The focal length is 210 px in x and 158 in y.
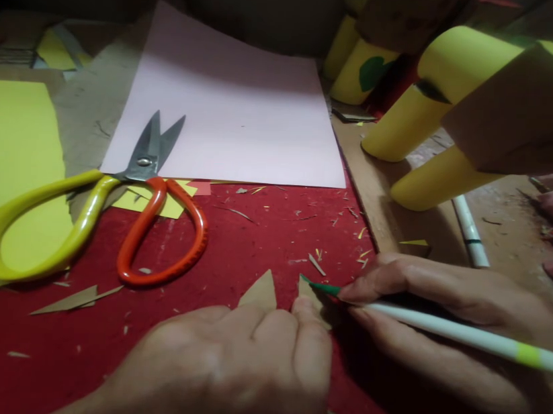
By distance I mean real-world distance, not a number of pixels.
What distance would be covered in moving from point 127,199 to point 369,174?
0.715ft

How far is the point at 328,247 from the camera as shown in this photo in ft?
0.551

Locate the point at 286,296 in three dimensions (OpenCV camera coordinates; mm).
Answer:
(7, 80, 142)

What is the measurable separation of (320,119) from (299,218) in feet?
0.557

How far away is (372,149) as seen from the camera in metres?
0.232

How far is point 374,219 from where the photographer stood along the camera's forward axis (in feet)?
0.603

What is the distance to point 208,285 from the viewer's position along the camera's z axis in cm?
13.8

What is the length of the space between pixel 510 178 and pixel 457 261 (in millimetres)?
195

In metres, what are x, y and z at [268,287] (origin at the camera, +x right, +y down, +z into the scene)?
(-0.005, 0.071, 0.140)

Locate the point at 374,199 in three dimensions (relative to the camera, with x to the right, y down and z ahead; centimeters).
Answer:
(9.1, -0.9, 19.7)

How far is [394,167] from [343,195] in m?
0.084

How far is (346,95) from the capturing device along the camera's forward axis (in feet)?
0.938

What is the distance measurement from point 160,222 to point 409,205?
21.0cm

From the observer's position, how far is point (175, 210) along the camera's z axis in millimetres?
163

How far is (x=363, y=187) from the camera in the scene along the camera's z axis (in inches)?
8.05

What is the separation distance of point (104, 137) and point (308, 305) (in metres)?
0.230

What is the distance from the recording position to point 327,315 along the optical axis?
0.137 meters

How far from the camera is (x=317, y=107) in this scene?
0.862 ft
